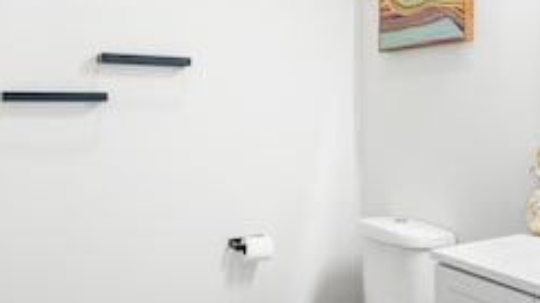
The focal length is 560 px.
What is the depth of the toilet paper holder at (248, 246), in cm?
210.5
